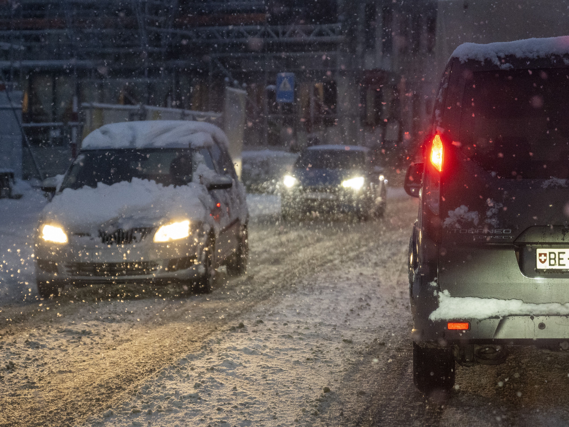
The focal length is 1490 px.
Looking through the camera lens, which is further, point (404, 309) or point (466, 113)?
point (404, 309)

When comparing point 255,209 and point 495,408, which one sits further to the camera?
point 255,209

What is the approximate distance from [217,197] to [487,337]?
9197 mm

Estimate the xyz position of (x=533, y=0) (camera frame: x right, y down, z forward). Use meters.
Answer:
(11.97, -10.27, 71.90)

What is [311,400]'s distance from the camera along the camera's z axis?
358 inches

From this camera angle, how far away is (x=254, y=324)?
1316cm

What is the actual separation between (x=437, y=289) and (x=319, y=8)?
57.1m

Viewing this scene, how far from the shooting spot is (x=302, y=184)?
103 ft

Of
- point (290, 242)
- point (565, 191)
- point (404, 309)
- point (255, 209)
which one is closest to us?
point (565, 191)

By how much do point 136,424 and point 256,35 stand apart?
54.8m

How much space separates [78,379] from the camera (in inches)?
395

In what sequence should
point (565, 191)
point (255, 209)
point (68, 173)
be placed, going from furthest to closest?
1. point (255, 209)
2. point (68, 173)
3. point (565, 191)

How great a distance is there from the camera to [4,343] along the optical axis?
469 inches

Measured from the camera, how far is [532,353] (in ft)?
37.4

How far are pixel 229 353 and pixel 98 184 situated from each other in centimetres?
576

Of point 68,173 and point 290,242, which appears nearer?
point 68,173

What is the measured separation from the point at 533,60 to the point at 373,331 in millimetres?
4928

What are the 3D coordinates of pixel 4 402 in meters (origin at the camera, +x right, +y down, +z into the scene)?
(-1.72, 1.16, 9.16)

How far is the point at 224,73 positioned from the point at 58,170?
2135 centimetres

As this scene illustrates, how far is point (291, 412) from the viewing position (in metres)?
8.66

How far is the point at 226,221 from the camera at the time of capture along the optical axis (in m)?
17.3

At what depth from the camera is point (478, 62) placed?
8.28 meters

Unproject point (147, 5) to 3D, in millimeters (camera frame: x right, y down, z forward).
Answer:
(-5600, -8505, 60925)
